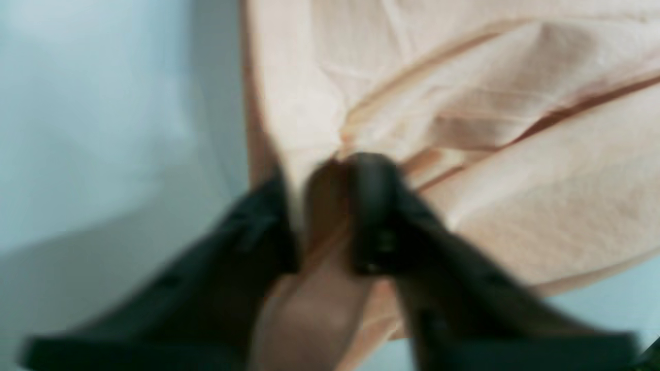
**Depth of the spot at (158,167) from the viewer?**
Approximately 11.8 centimetres.

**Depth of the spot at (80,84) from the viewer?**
Approximately 10.9 centimetres.

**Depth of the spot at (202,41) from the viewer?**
Approximately 11.3 centimetres.

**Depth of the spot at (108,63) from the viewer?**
Approximately 10.9 centimetres.

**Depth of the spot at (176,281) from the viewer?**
Approximately 6.2 centimetres.

